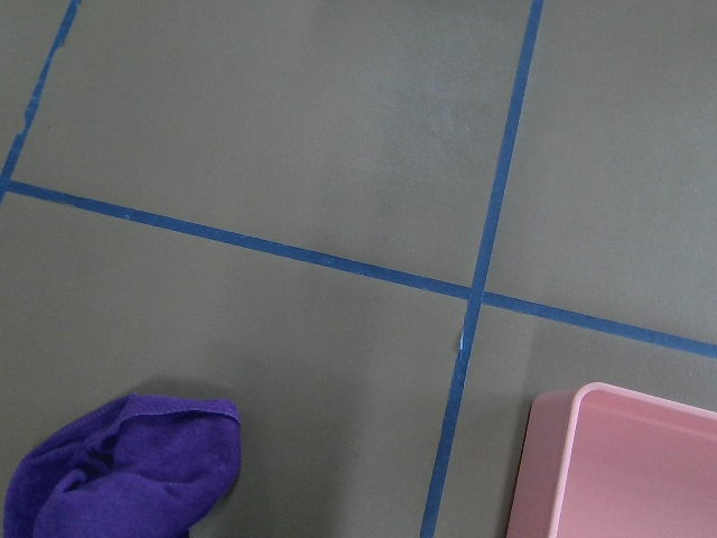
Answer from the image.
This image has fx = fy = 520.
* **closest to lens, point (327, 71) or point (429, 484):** point (429, 484)
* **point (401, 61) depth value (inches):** 17.7
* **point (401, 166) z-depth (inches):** 17.0
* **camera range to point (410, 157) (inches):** 17.1
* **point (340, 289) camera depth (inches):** 16.3
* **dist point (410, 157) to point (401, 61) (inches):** 3.5
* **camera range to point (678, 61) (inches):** 17.6
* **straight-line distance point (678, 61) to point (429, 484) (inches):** 16.2
